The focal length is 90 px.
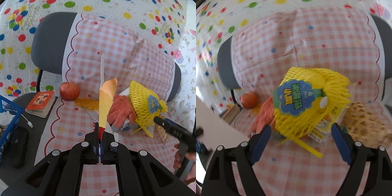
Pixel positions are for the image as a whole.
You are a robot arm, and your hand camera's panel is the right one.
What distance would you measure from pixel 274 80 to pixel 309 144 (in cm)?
23.0

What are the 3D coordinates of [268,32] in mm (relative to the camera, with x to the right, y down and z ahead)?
(-86, -214, 241)

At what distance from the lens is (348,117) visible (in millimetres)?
179

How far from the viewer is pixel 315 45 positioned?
23.6 centimetres

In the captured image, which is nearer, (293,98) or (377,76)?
(293,98)

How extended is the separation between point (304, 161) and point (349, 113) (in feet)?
0.47

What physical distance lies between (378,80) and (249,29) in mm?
523

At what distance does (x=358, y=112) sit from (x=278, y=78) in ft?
0.84

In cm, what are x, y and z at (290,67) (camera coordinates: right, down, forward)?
(-1.1, -9.6, 28.2)

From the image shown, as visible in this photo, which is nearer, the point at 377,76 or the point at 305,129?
the point at 305,129

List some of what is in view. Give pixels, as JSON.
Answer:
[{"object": "tan foam net", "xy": [365, 122]}, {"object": "yellow net", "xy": [301, 102]}]

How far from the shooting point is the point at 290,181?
0.413ft

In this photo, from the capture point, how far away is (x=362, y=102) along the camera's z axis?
0.27m

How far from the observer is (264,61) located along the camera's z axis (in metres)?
0.28

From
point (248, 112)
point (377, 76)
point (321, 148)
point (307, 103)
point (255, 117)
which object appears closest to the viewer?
point (307, 103)

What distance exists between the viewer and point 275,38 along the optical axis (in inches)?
9.58

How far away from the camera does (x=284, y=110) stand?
0.15 m

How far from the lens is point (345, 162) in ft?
0.45
